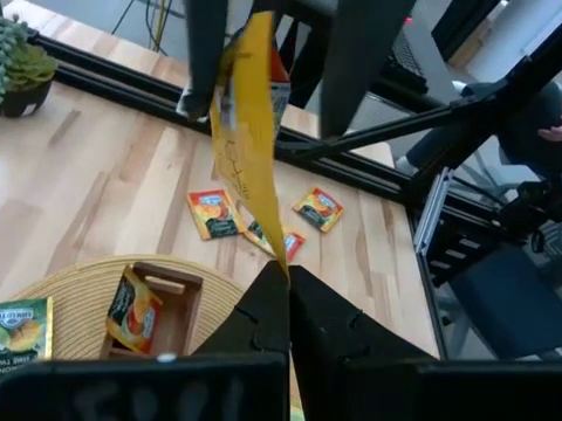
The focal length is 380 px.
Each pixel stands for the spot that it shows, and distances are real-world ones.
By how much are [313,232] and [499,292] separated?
114.7 cm

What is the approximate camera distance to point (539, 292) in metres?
1.52

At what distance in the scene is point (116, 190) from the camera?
47.8 centimetres

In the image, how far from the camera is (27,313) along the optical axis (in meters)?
0.34

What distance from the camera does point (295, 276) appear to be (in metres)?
0.10

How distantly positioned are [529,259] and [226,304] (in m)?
1.63

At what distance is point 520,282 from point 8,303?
65.88 inches

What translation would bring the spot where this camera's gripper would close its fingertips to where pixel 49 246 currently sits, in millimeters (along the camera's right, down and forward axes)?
(-256, 19, 287)

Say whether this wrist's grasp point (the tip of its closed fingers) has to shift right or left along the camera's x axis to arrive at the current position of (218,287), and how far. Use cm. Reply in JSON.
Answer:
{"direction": "left", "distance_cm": 7.9}

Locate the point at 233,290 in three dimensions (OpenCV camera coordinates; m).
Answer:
(-0.058, 0.097, 0.457)

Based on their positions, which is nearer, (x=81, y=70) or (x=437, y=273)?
(x=81, y=70)

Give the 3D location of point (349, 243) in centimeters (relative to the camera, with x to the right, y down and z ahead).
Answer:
(10.5, 5.2, 59.8)

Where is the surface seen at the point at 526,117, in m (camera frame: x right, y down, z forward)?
(1.109, -0.422, 1.785)

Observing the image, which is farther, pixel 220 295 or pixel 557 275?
pixel 557 275

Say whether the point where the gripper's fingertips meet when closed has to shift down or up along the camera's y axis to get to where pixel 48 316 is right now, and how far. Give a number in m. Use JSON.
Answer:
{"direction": "down", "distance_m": 0.082}

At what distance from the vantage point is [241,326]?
0.222 ft

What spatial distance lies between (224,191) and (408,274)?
31.5 cm

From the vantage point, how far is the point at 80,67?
0.58 metres

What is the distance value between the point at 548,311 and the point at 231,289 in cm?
148.3

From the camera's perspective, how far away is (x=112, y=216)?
0.45 meters

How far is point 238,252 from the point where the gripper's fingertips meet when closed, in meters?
0.40

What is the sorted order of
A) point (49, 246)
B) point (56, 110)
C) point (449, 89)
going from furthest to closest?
point (449, 89)
point (56, 110)
point (49, 246)

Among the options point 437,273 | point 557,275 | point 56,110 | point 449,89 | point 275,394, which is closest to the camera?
point 275,394

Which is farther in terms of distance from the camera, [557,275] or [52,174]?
[557,275]

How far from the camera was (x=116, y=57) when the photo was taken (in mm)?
632

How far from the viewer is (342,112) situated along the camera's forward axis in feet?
0.30

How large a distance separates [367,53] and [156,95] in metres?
0.59
